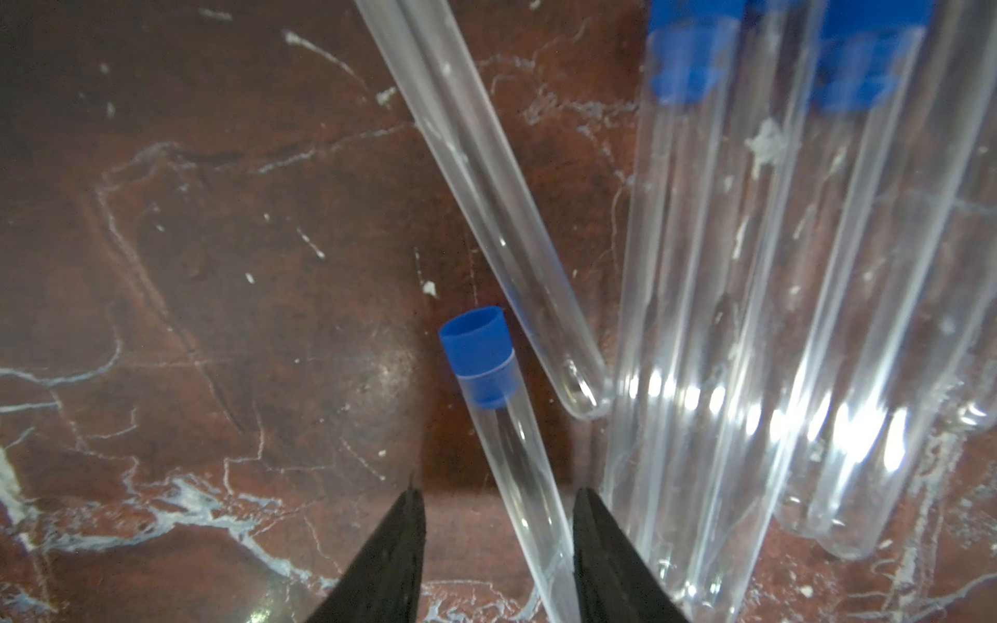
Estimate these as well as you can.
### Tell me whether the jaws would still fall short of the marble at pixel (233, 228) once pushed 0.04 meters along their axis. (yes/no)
no

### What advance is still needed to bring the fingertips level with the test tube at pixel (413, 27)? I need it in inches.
0.9

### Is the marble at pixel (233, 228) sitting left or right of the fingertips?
left

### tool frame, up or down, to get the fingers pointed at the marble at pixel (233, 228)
up

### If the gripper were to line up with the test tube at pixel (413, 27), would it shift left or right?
left

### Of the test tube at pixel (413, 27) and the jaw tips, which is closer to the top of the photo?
the test tube at pixel (413, 27)

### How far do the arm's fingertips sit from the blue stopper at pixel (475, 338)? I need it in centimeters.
4.8

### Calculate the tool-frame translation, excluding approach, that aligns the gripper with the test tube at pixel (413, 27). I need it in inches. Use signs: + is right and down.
(-0.7, -4.1)

